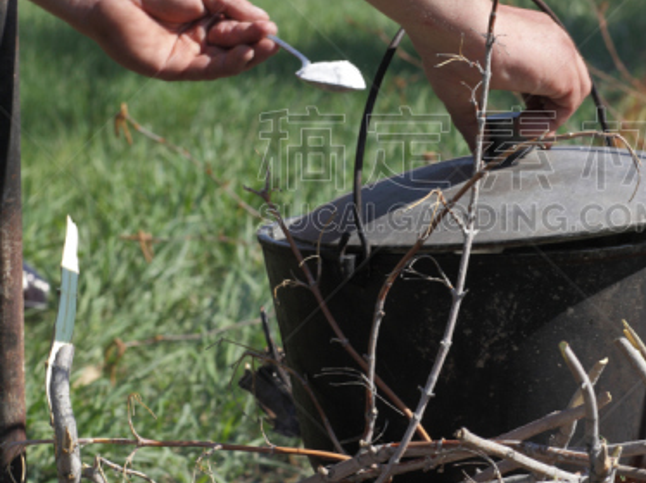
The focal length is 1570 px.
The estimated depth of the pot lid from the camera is 97.7 centimeters.
